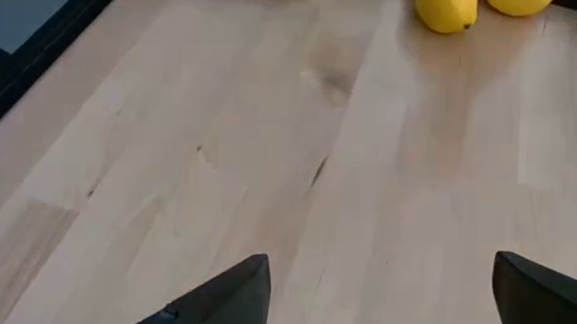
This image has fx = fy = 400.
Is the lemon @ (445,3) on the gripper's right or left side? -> Pretty sure it's right.
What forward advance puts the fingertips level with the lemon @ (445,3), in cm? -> Something like 29.8 cm.
